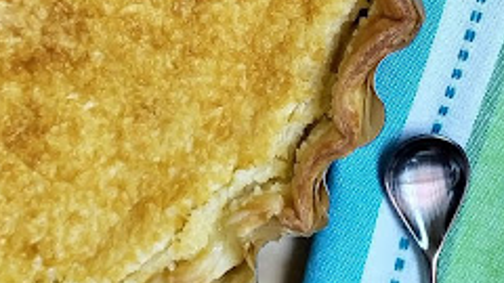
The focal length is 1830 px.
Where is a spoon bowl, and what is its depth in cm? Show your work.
Location: (427, 187)
Endpoints: (427, 135), (429, 256)
Span in pixels = √((429 − 427)² + (256 − 135)²) = 121 px
Real span ≈ 3.3 cm
Depth = focal length × real span / span in pixels = 1830 × 3.3 / 121 = 49.9 cm
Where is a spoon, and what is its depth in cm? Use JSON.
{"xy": [429, 223], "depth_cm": 49.1}
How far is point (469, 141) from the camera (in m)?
0.497
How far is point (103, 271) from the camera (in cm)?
46.0
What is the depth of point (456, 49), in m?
0.496
